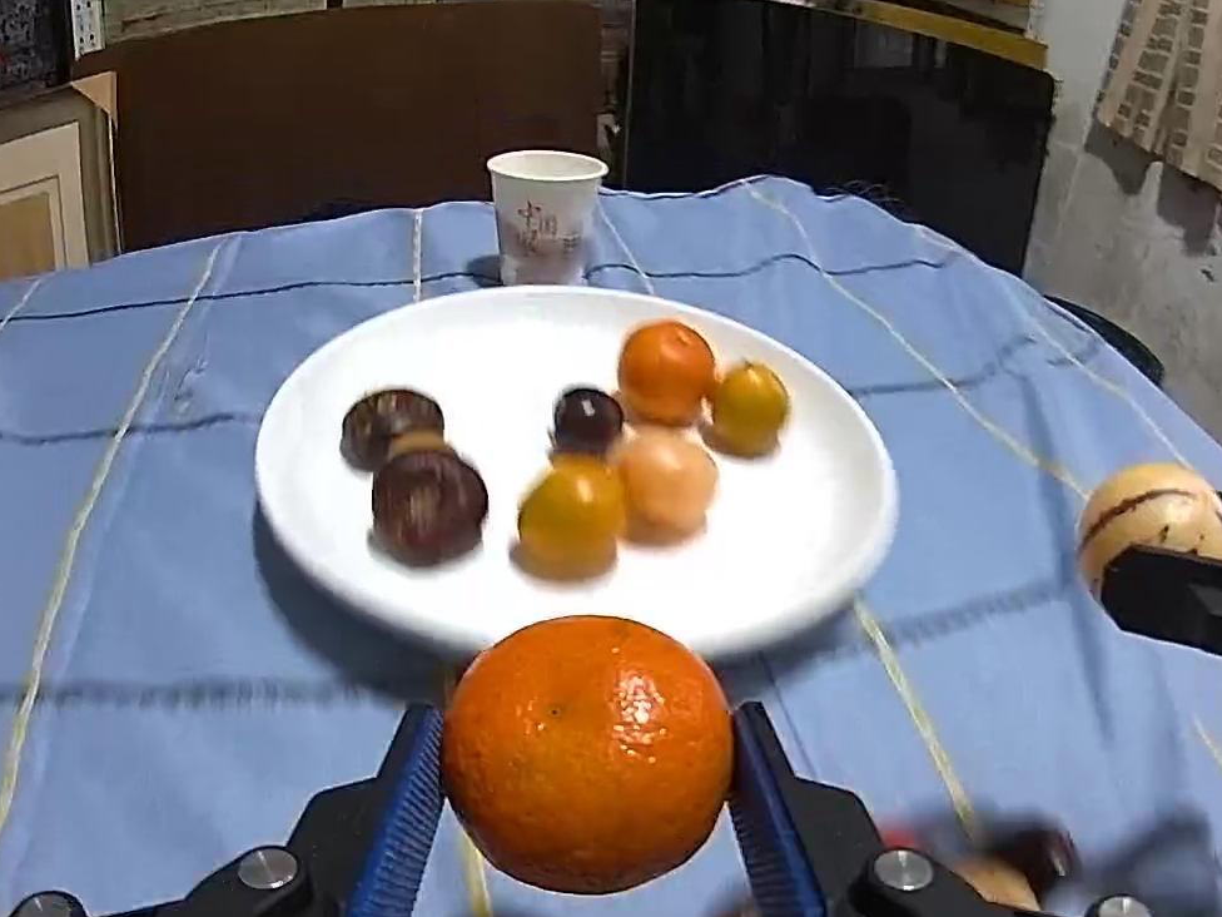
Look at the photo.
Which one is closer to the lens, the paper cup or the white plate, in this image? Answer: The white plate.
Can the hand, opened 3 cm, get around the large orange at pixel x=590, y=734? Reply YES or NO. Answer: NO.
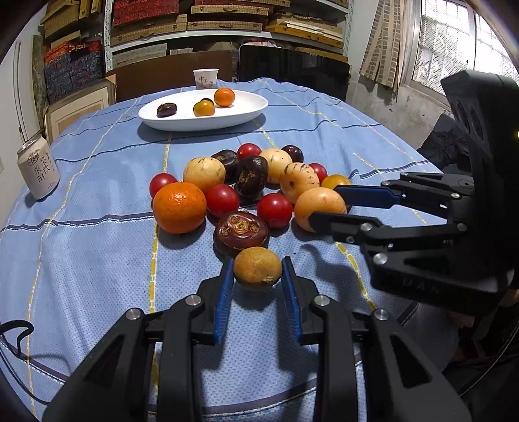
Which one is closer to the lens, the orange fruit at pixel x=179, y=204 or the small yellow-brown fruit at pixel x=256, y=267, in this image? Answer: The small yellow-brown fruit.
Can the hand, opened 5 cm, get around the small yellow-brown fruit at pixel x=256, y=267? Reply YES or NO. Answer: YES.
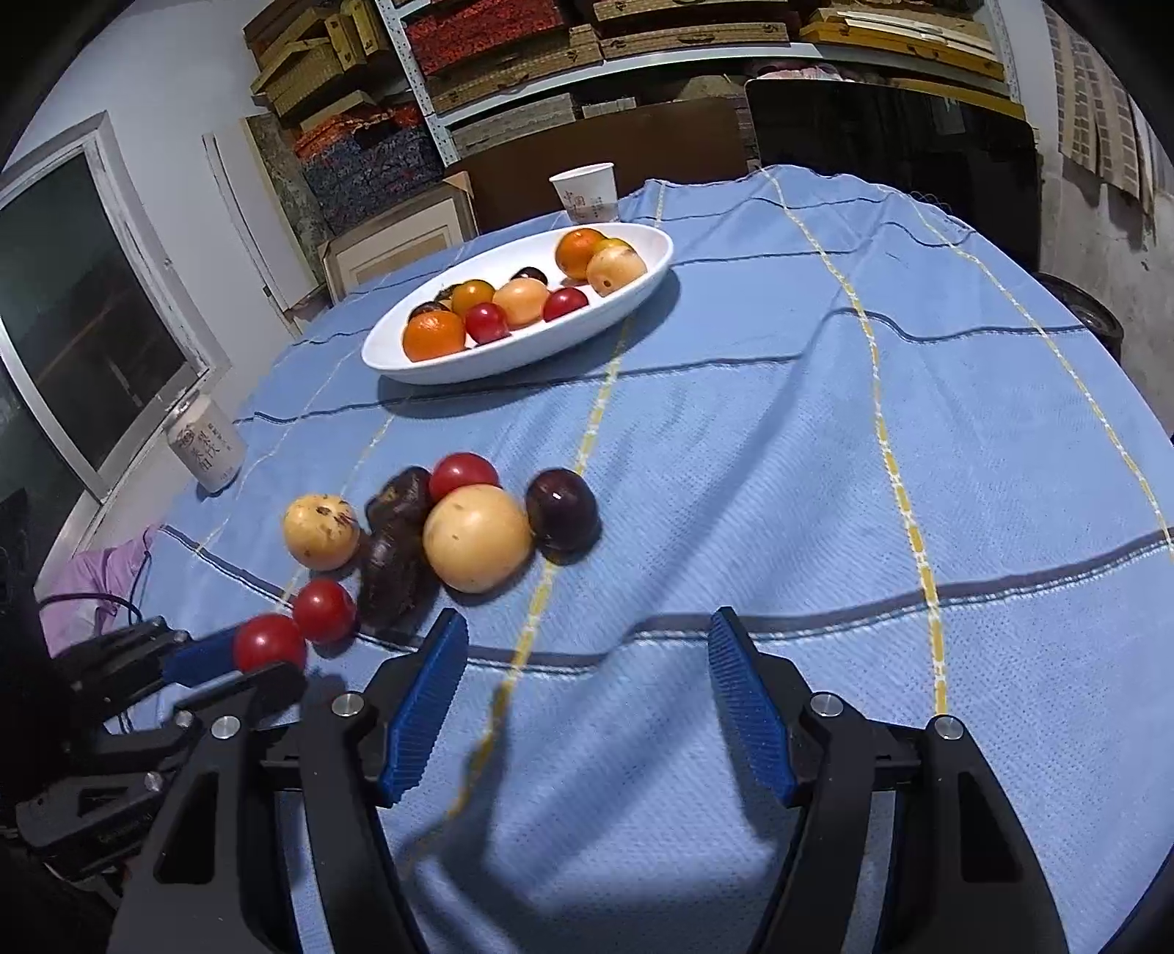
Which one is closer to the lens, the paper cup or the dark purple fruit at pixel x=560, y=501, in this image? Answer: The dark purple fruit.
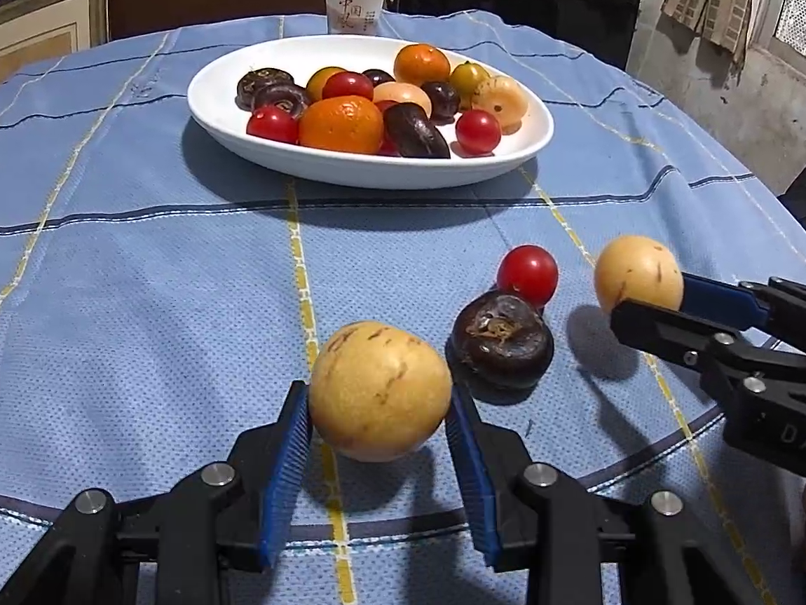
Which one is closer to the lens, the paper cup or the dark fruit at pixel x=497, y=339, in this image? Answer: The dark fruit.
